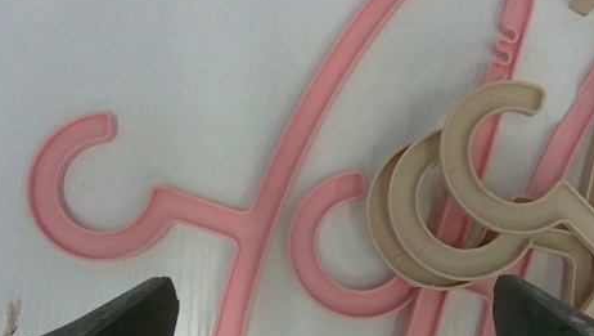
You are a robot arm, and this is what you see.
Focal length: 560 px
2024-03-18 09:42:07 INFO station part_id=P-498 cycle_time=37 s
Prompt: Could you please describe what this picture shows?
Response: Several pink and beige plastic pieces with curved, hook-shaped ends lie on a pale surface, some of them overlapping, with dark gripper fingers at the bottom corners.

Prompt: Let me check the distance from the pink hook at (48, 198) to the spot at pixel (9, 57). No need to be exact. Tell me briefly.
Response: Around 3 inches, point to point.

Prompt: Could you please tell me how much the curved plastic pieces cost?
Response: Sorry, the photo can't show that.

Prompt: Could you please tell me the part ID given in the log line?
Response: P-498

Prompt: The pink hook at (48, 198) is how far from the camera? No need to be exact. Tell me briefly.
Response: 12 inches from the camera.

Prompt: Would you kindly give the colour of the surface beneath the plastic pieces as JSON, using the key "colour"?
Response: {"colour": "light grey"}

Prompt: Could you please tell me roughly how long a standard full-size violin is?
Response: A full-size violin is about 60 cm long.

